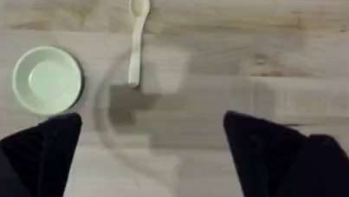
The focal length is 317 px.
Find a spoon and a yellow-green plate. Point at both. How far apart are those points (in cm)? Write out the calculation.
Spoon: pixel (136, 37), depth ≈ 37.0 cm
Yellow-green plate: pixel (48, 79), depth ≈ 37.3 cm
Difference in the image plane ≈ 11.4 cm
Depth difference = 37.3 - 37.0 = 0.3 cm
Straight-line distance = √(difference in the image plane² + depth difference²) = √(11.4² + 0.3²) = 11.4 cm
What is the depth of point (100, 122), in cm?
38.1
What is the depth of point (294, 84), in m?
0.378
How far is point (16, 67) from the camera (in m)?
0.365
